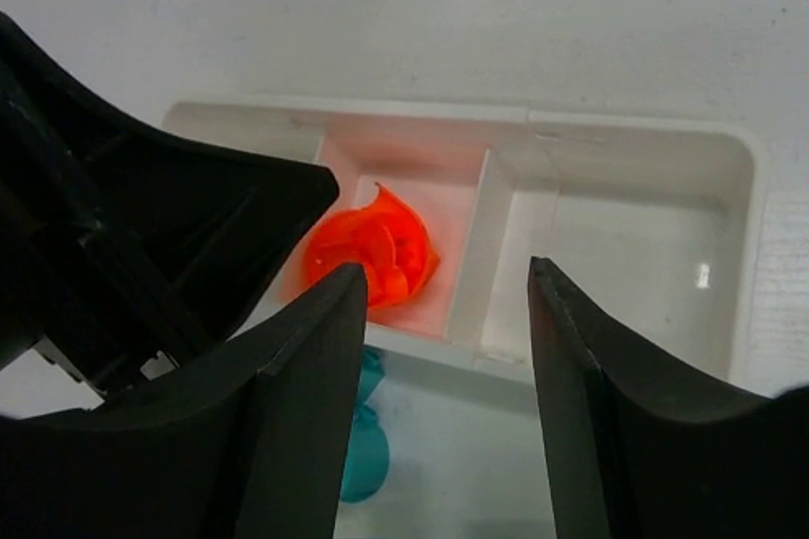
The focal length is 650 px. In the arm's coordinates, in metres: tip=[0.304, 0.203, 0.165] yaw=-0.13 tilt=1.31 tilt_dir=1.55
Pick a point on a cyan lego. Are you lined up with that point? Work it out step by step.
Cyan lego: pixel (365, 456)
Where the gripper would land if lowered vertically: (590, 360)
Error right in the image ≈ -0.095 m
Error up in the image ≈ -0.036 m
Image right, in the arm's axes = (cos(yaw), sin(yaw)) = (cos(-0.13), sin(-0.13)) = (0.992, -0.130)
Image up, in the arm's axes = (-sin(yaw), cos(yaw)) = (0.130, 0.992)
Move = error right × image right + error up × image up = -0.095 × (0.992, -0.130) + (-0.036) × (0.130, 0.992) = (-0.099, -0.023) m
Goal = tip + move = (0.304, 0.203) + (-0.099, -0.023) = (0.205, 0.180) m
Distance to move = √((-0.099)² + (-0.023)²) = 0.102 m
Lined up (within 0.02 m)? 0.102 ≥ 0.02, so no
